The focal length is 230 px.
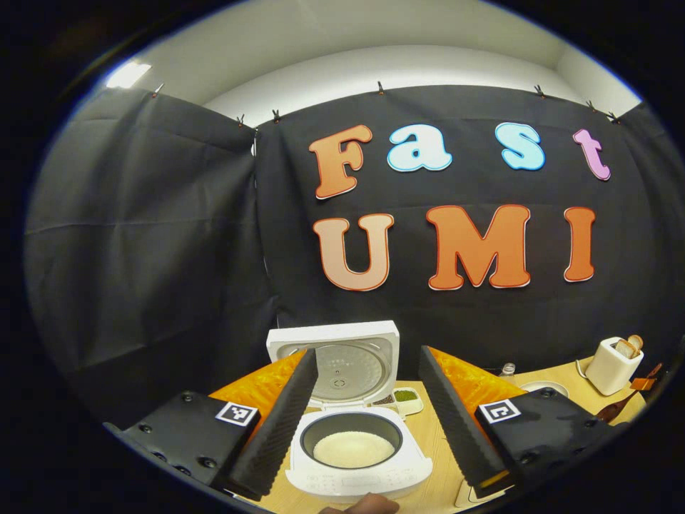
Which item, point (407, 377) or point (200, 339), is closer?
point (200, 339)

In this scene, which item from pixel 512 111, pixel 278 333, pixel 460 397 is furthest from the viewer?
pixel 512 111

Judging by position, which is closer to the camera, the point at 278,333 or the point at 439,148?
the point at 278,333

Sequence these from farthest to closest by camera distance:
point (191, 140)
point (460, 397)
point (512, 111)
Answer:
1. point (191, 140)
2. point (512, 111)
3. point (460, 397)

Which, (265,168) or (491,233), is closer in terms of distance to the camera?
(491,233)

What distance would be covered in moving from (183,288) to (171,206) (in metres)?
0.318

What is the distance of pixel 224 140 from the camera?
855 mm

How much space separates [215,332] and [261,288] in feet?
1.101

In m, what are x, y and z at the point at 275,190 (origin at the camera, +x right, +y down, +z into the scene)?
(-0.319, -0.355, 1.003)

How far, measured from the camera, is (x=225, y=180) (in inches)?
34.21

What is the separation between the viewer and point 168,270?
57.3 centimetres

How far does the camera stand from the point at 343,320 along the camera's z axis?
90.2 centimetres

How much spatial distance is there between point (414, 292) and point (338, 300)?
1.030ft

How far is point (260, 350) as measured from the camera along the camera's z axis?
0.910m

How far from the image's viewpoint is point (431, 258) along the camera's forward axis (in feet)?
2.307

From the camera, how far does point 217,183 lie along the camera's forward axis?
0.823 meters

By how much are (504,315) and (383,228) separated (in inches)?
21.62

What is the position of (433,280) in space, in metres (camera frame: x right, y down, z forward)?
(0.299, 0.087, 0.705)

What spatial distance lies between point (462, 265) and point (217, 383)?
3.364 feet

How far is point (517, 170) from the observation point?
53.6cm

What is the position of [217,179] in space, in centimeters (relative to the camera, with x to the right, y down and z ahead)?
(-54.4, -37.6, 82.8)

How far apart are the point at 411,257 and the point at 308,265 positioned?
44.2 cm

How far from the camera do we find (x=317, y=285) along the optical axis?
3.139 feet
